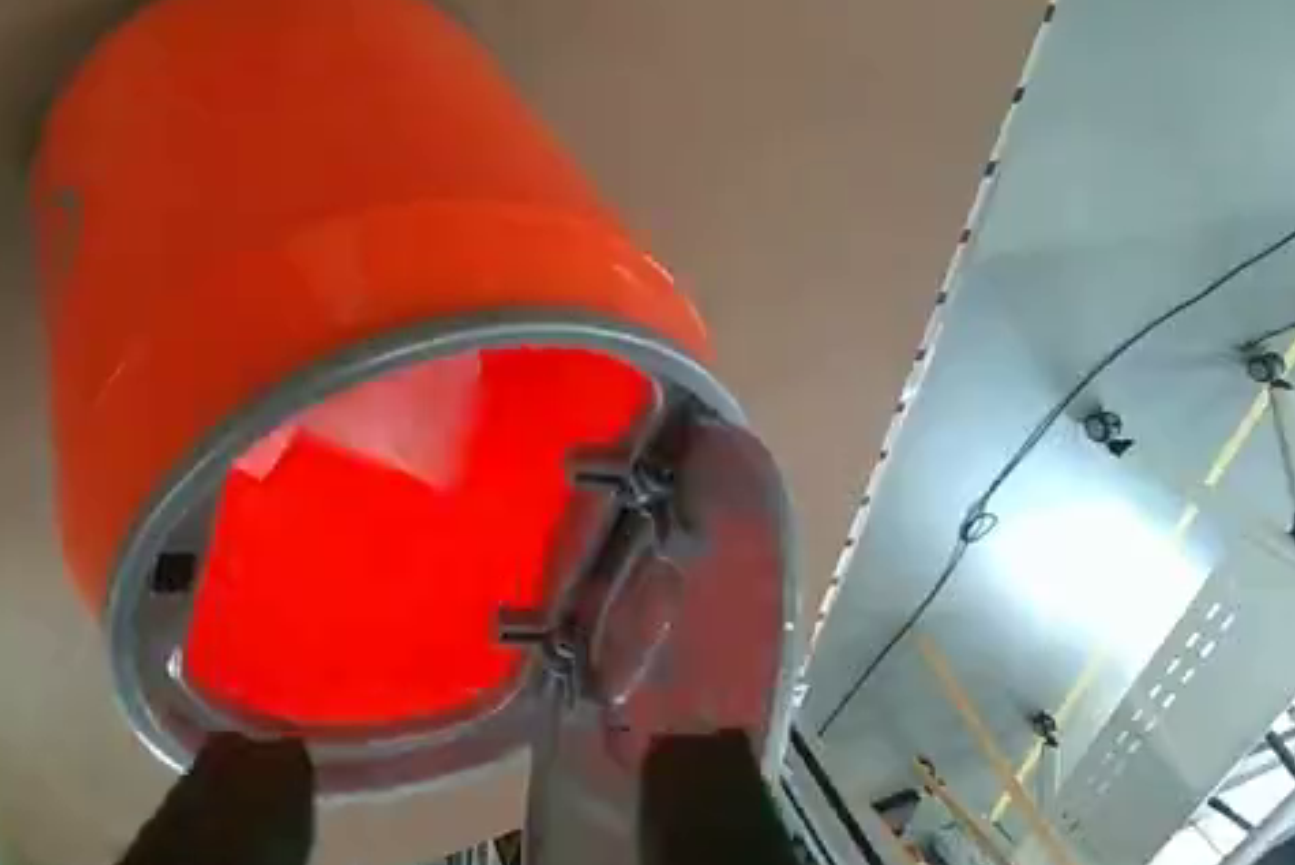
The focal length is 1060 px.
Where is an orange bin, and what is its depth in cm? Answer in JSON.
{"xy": [344, 301], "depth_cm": 21.2}
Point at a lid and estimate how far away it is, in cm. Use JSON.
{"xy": [661, 637], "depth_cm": 25.8}
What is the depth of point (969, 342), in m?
1.854
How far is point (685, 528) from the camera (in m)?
0.254
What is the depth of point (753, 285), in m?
0.517
